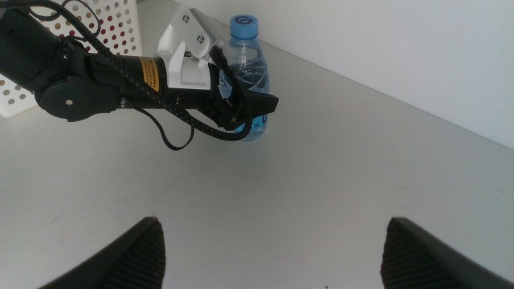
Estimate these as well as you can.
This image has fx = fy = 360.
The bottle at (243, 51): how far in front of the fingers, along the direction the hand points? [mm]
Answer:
The bottle at (243, 51) is 345 millimetres ahead.
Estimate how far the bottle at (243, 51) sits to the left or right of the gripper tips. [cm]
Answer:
My estimate is 2.4 centimetres to the left.
